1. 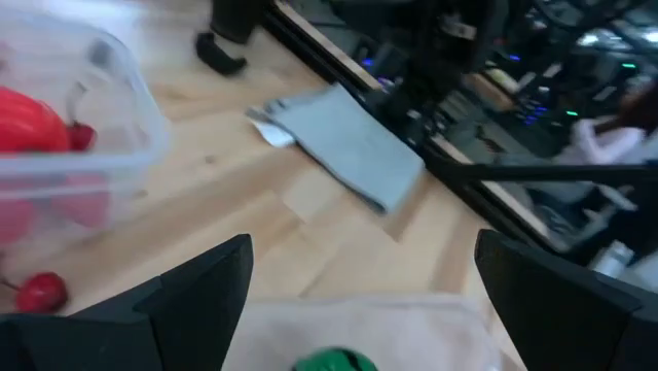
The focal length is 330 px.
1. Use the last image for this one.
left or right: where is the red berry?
left
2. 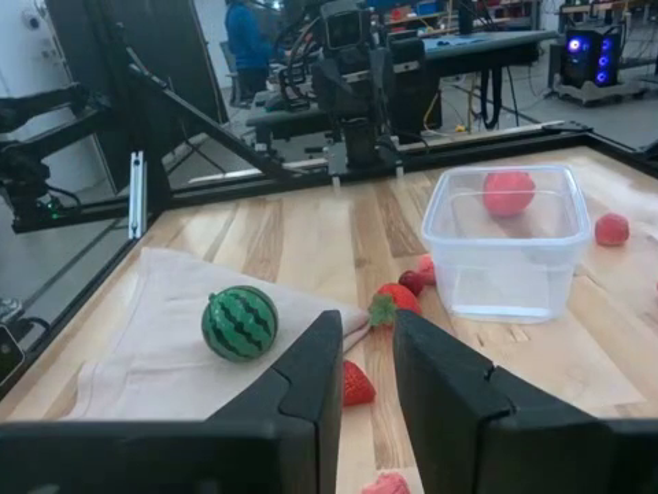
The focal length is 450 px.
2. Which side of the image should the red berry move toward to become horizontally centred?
left
